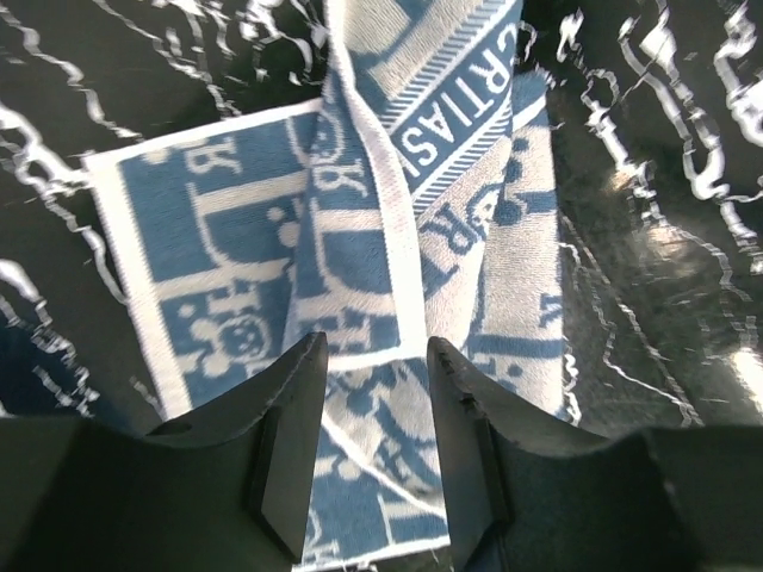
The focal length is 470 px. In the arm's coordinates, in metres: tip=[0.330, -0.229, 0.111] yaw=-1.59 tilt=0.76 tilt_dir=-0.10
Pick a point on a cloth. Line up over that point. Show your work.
Cloth: at (335, 213)
Spot straight below the gripper: (368, 318)
Gap right in the image ≈ -0.015 m
Gap up in the image ≈ 0.046 m
Image right, in the arm's axes = (cos(yaw), sin(yaw)) = (cos(-1.59), sin(-1.59)) = (-0.019, -1.000)
Image up, in the arm's axes = (-sin(yaw), cos(yaw)) = (1.000, -0.019)
Move = gap right * image right + gap up * image up = -0.015 * (-0.019, -1.000) + 0.046 * (1.000, -0.019) = (0.046, 0.014) m
Target = tip + move = (0.330, -0.229) + (0.046, 0.014) = (0.376, -0.215) m
Length of the move = sqrt(0.046^2 + 0.014^2) = 0.048 m
Lined up to begin with (within 0.02 m)? 0.048 >= 0.02, so no
